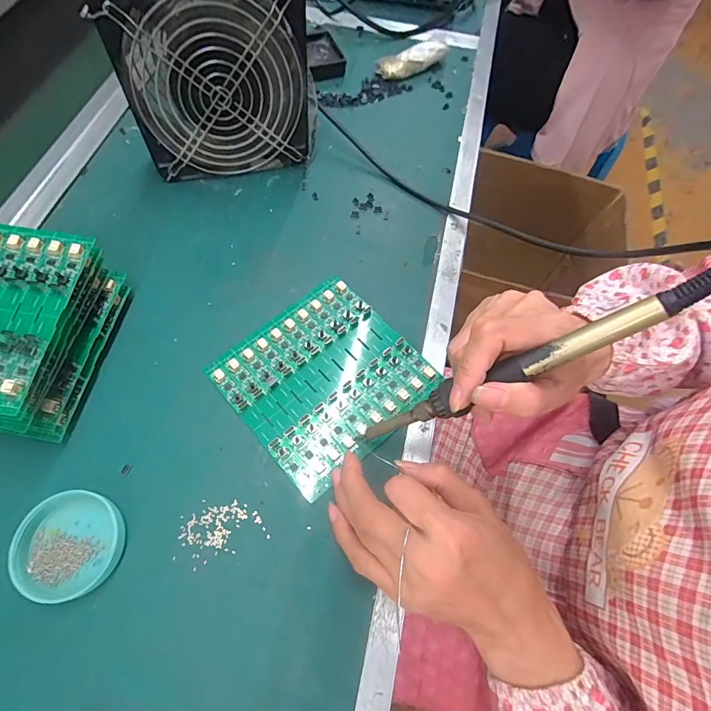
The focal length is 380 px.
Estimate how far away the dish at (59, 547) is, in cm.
24.7
